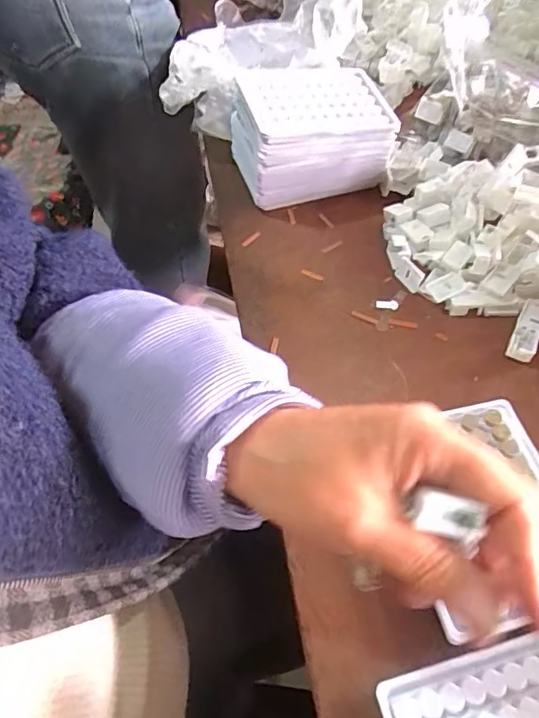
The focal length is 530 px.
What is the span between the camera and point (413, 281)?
1.447 feet

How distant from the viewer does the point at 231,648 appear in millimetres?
513

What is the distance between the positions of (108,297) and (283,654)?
39.2 cm

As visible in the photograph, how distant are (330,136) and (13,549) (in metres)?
0.395

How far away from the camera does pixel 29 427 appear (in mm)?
228

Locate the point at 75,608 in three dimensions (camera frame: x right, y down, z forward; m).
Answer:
(-0.094, 0.120, 0.257)

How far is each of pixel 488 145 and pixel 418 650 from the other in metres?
0.463

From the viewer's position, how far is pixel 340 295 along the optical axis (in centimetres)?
44.2

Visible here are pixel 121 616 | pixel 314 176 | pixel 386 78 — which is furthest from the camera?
pixel 386 78

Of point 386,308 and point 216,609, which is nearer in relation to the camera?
point 386,308

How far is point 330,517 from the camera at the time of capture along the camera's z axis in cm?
20.6

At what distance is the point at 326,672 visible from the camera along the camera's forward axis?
0.281 m

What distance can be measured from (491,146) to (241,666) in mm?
559

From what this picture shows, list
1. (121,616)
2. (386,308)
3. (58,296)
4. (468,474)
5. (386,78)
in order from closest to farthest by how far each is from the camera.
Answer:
(468,474) → (58,296) → (121,616) → (386,308) → (386,78)

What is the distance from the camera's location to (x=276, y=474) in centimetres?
21.6

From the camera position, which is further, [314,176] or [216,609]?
[216,609]

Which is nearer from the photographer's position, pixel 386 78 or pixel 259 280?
pixel 259 280

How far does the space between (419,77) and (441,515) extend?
1.957ft

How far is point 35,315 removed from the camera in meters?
0.305

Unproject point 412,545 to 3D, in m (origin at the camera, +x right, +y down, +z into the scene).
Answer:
(0.055, 0.072, 0.203)

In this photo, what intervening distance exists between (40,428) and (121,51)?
0.664 metres

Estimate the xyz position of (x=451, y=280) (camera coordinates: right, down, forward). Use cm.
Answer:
(14.7, -6.3, 42.8)

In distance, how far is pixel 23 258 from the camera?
301 mm
